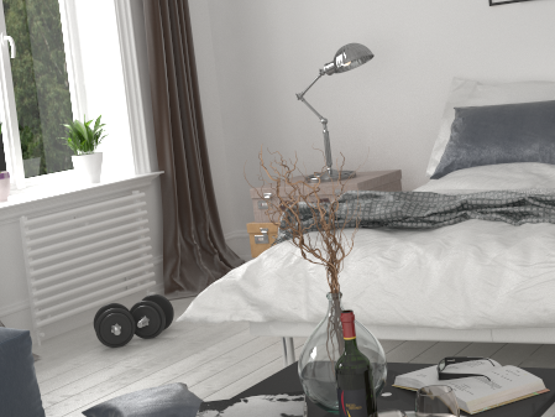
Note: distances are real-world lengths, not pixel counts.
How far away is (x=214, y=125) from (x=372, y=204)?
264cm

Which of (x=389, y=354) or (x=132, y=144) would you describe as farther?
(x=132, y=144)

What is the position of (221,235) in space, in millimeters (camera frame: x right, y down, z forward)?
(-324, 156, 6482)

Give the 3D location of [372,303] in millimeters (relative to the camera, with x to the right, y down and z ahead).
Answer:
(313, 310, 3621)

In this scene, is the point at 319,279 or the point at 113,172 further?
the point at 113,172

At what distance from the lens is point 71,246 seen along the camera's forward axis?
5562mm

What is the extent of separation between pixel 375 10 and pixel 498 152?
137 centimetres

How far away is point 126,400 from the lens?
3705mm

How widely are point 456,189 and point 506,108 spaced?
2.33ft

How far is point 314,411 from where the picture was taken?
8.83 ft

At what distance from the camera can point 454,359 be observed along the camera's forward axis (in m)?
2.78

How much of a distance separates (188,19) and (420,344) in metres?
2.69

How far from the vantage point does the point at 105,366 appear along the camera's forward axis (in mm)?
4697

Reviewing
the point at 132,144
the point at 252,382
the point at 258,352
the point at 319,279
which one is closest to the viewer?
the point at 319,279

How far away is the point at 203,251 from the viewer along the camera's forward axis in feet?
20.5

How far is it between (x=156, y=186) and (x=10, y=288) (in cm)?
120

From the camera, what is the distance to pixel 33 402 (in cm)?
379

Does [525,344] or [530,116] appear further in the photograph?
[530,116]

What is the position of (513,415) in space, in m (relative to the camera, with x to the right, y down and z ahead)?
(0.53, 0.46, 2.48)

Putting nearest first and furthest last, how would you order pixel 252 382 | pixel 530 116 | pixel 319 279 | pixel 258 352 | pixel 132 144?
pixel 319 279 < pixel 252 382 < pixel 258 352 < pixel 530 116 < pixel 132 144

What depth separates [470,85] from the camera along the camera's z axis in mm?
5653

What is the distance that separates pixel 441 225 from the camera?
3.99 metres

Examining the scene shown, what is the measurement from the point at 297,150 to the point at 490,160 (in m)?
1.61
